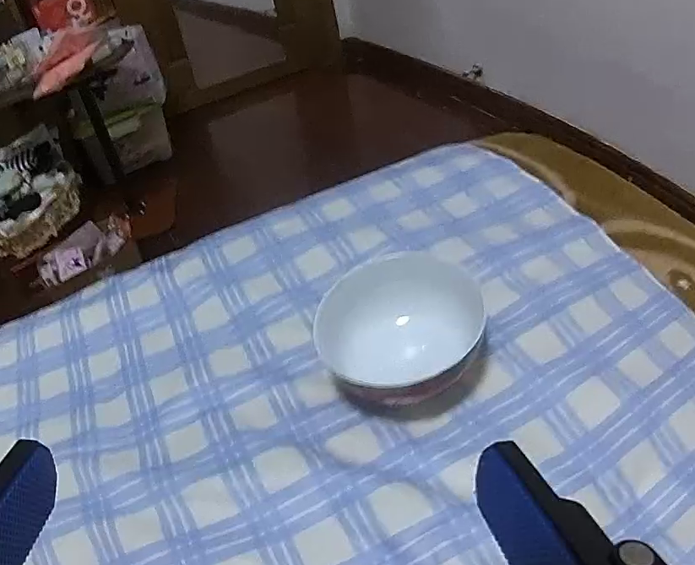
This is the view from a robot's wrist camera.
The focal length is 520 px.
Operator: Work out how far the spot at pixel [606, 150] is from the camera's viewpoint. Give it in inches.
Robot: 48.8 in.
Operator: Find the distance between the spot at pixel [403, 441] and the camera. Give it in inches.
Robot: Approximately 12.2 in.
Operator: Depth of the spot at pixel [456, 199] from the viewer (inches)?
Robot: Looks like 19.0 in.
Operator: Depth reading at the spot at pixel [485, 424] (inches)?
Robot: I'd estimate 12.3 in.
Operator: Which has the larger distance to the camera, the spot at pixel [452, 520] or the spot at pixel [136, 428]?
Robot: The spot at pixel [136, 428] sits farther back.
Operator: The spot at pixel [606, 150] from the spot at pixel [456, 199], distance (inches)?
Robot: Best guess: 39.5 in.
